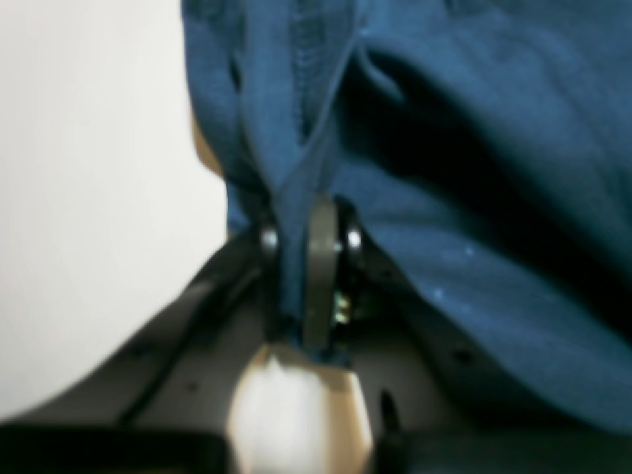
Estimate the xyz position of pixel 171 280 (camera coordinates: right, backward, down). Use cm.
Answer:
(-4.6, -11.2, 1.4)

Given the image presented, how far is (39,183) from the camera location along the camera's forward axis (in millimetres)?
111

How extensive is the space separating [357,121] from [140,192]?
0.239ft

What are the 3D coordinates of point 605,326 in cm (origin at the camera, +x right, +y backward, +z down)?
(9.3, -11.7, 2.9)

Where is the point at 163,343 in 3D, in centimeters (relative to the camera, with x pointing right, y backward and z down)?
(-2.8, -6.3, 1.9)

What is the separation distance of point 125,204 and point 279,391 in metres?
0.077

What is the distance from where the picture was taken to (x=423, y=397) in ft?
0.204

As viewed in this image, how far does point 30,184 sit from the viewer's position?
0.111 metres

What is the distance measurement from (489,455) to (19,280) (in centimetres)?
13.5

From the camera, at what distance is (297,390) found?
11.2 centimetres

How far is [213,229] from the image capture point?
0.113m

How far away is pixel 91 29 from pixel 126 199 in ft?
0.189

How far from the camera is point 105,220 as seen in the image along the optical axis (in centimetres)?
11.2

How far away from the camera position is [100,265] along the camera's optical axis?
11.1cm

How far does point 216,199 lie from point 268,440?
0.078m

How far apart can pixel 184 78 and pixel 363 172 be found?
0.065 metres

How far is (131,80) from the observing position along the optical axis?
114 mm

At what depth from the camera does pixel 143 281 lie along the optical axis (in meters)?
0.111
